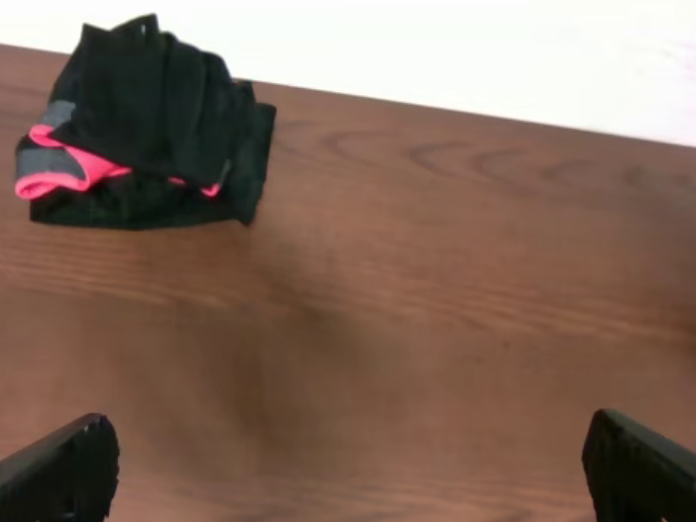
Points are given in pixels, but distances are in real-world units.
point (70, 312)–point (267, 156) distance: 27 centimetres
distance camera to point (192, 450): 42 centimetres
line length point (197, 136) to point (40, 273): 20 centimetres
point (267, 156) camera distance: 59 centimetres
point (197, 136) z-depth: 49 centimetres
